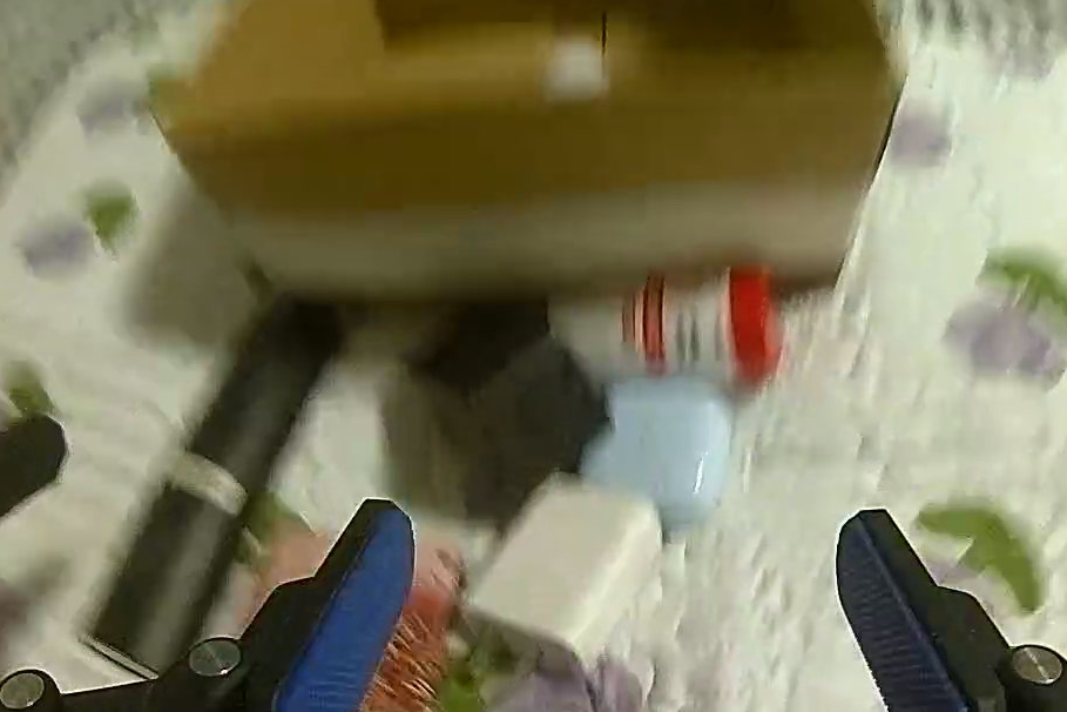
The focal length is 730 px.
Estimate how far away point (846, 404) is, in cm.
23.7
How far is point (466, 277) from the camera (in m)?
0.240
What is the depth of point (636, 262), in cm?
23.4
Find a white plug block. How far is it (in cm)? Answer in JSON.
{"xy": [559, 580], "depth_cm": 18.9}
